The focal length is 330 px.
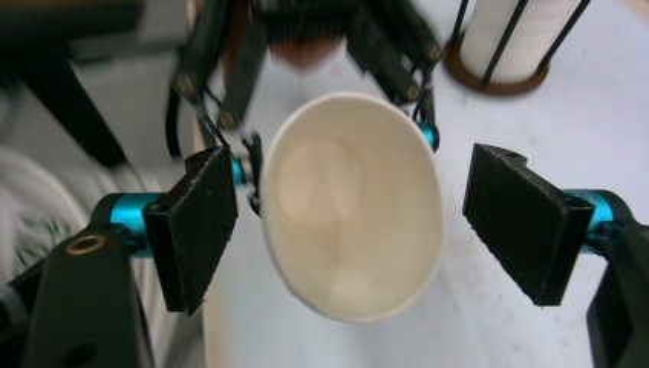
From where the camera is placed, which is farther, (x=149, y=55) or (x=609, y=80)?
(x=149, y=55)

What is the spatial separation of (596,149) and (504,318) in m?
0.183

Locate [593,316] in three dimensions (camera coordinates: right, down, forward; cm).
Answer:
(5.8, 2.8, 7.1)

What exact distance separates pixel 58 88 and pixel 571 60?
0.592 metres

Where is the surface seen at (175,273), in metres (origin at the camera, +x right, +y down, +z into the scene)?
(-0.034, 0.020, 0.075)

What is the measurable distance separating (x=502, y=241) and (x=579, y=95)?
0.327 meters

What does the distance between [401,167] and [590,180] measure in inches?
9.77

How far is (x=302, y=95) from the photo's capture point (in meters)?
0.343

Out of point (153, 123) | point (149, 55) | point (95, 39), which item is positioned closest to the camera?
point (95, 39)

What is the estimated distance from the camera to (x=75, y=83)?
41.6 centimetres

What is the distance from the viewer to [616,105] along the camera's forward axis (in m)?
0.319

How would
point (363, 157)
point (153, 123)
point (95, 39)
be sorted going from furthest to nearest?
point (153, 123), point (95, 39), point (363, 157)

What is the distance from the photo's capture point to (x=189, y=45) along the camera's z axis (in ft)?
0.477

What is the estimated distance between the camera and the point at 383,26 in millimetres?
155

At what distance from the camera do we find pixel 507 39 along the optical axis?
0.279m

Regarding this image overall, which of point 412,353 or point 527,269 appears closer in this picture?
point 527,269

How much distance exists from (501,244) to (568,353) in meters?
0.188

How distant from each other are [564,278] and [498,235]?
21 millimetres

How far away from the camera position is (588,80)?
33.7cm

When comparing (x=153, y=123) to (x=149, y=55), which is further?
(x=149, y=55)

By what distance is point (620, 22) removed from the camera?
38.1 cm

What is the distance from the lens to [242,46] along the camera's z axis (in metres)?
0.146

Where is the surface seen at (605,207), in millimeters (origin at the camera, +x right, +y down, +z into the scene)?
(68, 6, 80)
